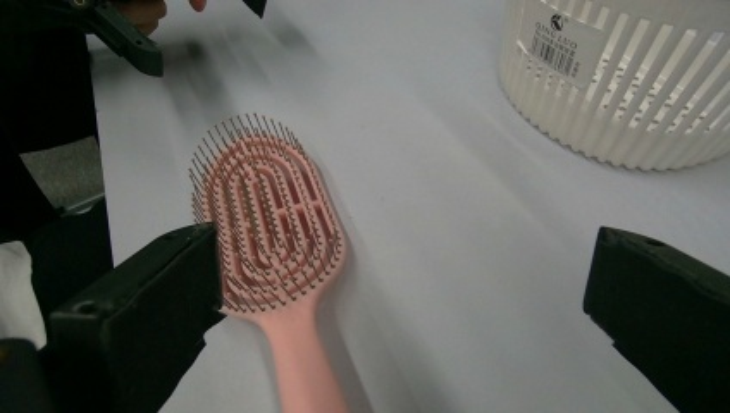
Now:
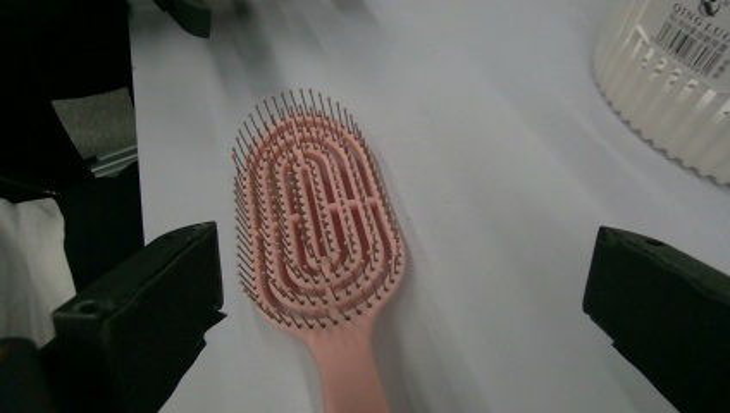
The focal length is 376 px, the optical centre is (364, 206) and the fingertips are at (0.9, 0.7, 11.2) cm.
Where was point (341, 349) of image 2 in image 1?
[289, 324]
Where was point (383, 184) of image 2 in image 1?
[325, 190]
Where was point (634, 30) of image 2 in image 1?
[517, 44]
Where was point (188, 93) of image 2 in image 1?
[148, 128]
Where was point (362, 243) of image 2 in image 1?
[307, 239]
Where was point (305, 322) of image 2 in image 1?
[258, 307]
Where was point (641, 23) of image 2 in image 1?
[519, 39]
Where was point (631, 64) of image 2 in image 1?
[520, 72]
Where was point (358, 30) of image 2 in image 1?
[301, 62]
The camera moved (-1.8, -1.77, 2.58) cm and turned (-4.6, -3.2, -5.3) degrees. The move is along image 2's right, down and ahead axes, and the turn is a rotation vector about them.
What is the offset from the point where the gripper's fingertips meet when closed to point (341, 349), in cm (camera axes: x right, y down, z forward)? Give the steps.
In image 1: (289, 324)
Lens distortion: small
Without the rotation = (289, 324) rotated by (4.6, 3.2, 5.3) degrees = (303, 284)
Shift in y = 284 - 349 = -65 px
Pixels from centre = 284 - 206 = 78 px
Depth = (focal length * move down - pixels from centre * move ahead) / shift = (376 * (-1.77) - 78 * 2.58) / (-65) = (-665.52 - 201.24) / (-65) = -866.76 / (-65) = 13.3 cm
Right of the camera = (x - centre x) * depth / focal length = (341 - 364) * 13.3 / 376 = -0.8 cm
Down from the camera = (y - centre y) * depth / focal length = (349 - 206) * 13.3 / 376 = 5.1 cm
From the fingertips = (right, down, depth) - fingertips = (-0.8, 5.1, 13.3) - (0.9, 0.7, 11.2) = (-1.7, 4.4, 2.1) cm
Between the fingers? no
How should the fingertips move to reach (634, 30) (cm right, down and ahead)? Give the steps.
In image 1: (517, 44)
Lens distortion: small
Without the rotation = (517, 44) rotated by (4.6, 3.2, 5.3) degrees = (565, 19)
Shift in x = 565 - 634 = -69 px
Pixels from centre = 565 - 364 = 201 px
Depth = (focal length * move right - pixels from centre * move ahead) / shift = (376 * (-1.8) - 201 * 2.58) / (-69) = (-676.8 - 518.58) / (-69) = -1195.38 / (-69) = 17.3 cm
Right of the camera ≈ 12.6 cm
Down from the camera ≈ -8.3 cm
From the fingertips = (right, down, depth) - fingertips = (12.6, -8.3, 17.3) - (0.9, 0.7, 11.2) = (11.7, -9.0, 6.1) cm
Between the fingers? no
